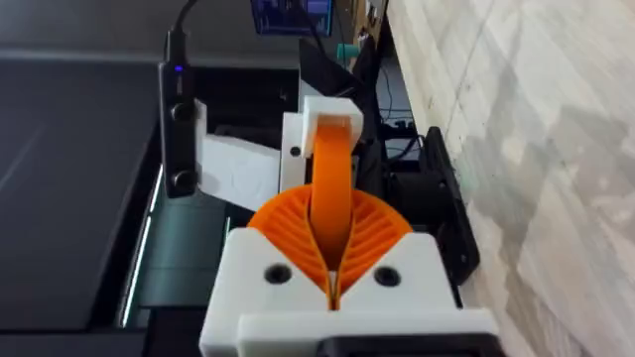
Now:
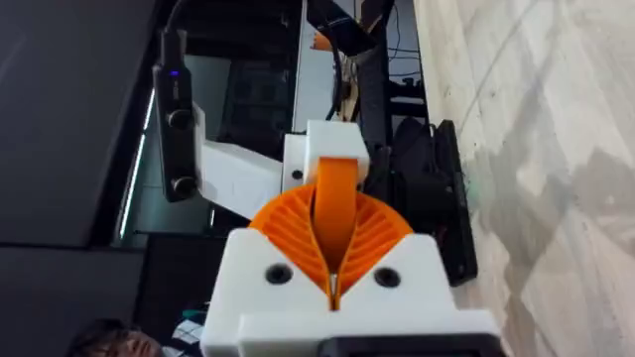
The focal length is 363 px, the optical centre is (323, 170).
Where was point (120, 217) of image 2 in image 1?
[123, 294]
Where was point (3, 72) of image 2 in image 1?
[18, 158]
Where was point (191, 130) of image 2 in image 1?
[193, 123]
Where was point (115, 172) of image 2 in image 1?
[120, 247]
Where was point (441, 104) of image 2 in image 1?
[426, 117]
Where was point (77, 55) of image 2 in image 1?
[89, 137]
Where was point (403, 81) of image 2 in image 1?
[395, 124]
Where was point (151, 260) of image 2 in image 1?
[153, 334]
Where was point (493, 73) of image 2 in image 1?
[467, 71]
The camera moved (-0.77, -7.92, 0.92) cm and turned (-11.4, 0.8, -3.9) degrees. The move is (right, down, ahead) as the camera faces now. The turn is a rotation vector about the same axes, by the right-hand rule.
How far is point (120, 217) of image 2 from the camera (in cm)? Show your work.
Same point in image 1: (123, 294)
Lens distortion: small
With the camera's turn undone = (123, 294) rotated by (11.4, -0.8, 3.9) degrees = (120, 205)
Shift in y = 205 - 217 = -12 px
Pixels from centre = 205 - 170 = 35 px
Depth = (focal length * move down - pixels from centre * move ahead) / shift = (363 * (-7.92) - 35 * 0.92) / (-12) = (-2874.96 - 32.2) / (-12) = -2907.16 / (-12) = 242.3 cm
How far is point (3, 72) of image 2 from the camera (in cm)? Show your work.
Same point in image 1: (18, 158)
Lens distortion: small
With the camera's turn undone = (18, 158) rotated by (11.4, -0.8, 3.9) degrees = (3, 61)
Shift in y = 61 - 72 = -11 px
Pixels from centre = 61 - 170 = -109 px
Depth = (focal length * move down - pixels from centre * move ahead) / shift = (363 * (-7.92) - (-109) * 0.92) / (-11) = (-2874.96 - (-100.28)) / (-11) = -2774.68 / (-11) = 252.2 cm
